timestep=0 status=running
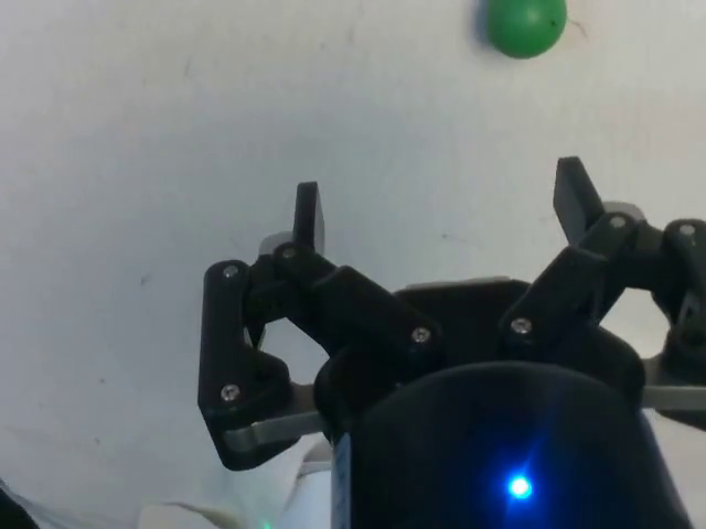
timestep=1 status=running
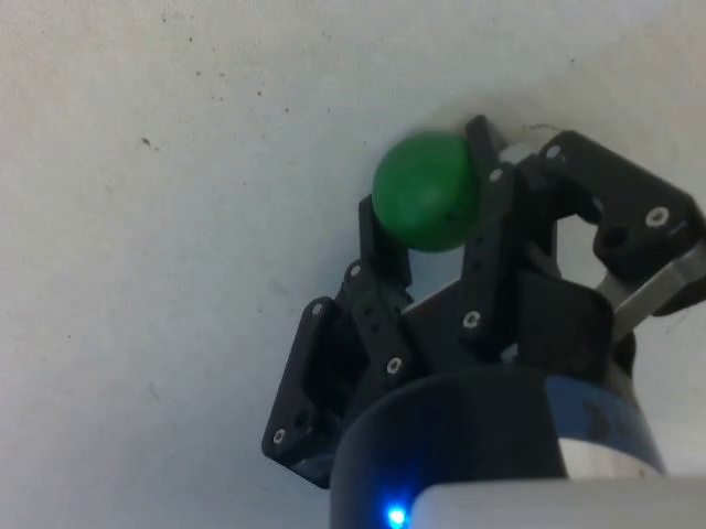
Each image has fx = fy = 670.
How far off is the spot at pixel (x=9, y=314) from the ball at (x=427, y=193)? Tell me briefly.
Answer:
roughly 20.8 centimeters
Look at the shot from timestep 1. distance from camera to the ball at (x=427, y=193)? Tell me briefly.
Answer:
It's 22.9 centimeters away.
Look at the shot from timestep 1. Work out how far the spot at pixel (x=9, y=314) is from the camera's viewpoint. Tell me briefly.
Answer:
It's 31.3 centimeters away.
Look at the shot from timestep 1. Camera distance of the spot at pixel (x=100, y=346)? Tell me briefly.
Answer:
I'd estimate 32.7 centimeters.
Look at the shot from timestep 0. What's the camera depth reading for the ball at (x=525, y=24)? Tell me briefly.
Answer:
35.2 centimeters, roughly.
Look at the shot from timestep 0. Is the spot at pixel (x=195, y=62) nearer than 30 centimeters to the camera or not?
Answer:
No.
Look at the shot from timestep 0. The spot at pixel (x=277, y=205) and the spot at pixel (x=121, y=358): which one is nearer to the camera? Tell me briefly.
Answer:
the spot at pixel (x=277, y=205)
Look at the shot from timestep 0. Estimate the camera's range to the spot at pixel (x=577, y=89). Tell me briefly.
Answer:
41.3 centimeters.
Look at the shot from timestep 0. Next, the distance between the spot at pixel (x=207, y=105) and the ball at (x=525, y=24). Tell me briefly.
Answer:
Just about 19.5 centimeters.
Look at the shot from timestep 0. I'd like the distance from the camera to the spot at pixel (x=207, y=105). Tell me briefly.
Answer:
Estimated at 42.1 centimeters.
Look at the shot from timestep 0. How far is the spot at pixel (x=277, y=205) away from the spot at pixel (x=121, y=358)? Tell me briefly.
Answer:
I'd say 21.1 centimeters.
